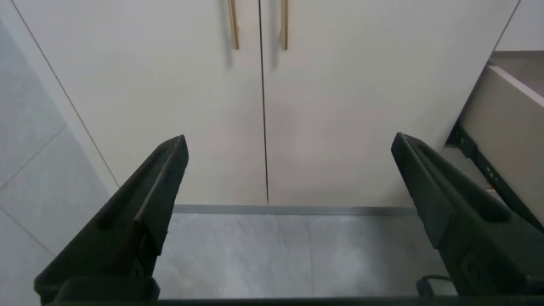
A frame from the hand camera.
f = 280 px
depth of the spot at pixel (478, 60)
A) 51.3 cm
B) 30.3 cm
-> A) 51.3 cm
depth of the spot at pixel (301, 175)
A) 282.6 cm
B) 74.0 cm
C) 552.5 cm
D) 144.6 cm
-> B) 74.0 cm
depth of the spot at pixel (142, 48)
A) 71.9 cm
B) 50.0 cm
-> B) 50.0 cm
depth of the spot at pixel (138, 80)
A) 34.0 cm
B) 54.5 cm
C) 87.4 cm
-> B) 54.5 cm
depth of the spot at pixel (36, 232)
A) 192.5 cm
B) 28.4 cm
C) 101.7 cm
D) 53.7 cm
-> D) 53.7 cm
depth of the spot at pixel (264, 291)
A) 75.6 cm
B) 271.5 cm
C) 39.9 cm
D) 143.3 cm
-> A) 75.6 cm
